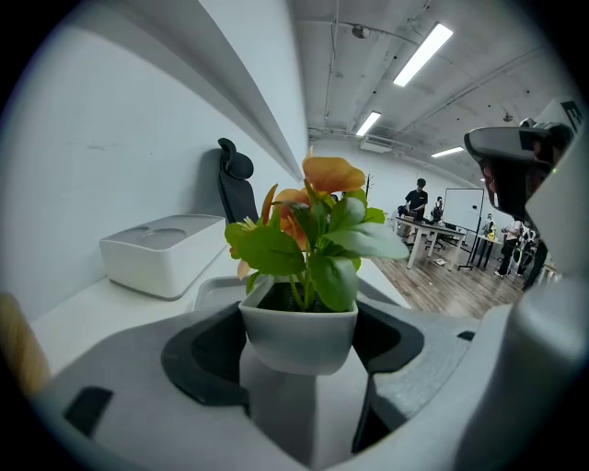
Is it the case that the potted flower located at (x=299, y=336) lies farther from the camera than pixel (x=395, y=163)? No.
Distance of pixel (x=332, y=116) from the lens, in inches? 121.0 in.
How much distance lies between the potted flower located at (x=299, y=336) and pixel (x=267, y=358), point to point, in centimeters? 4.5 cm.
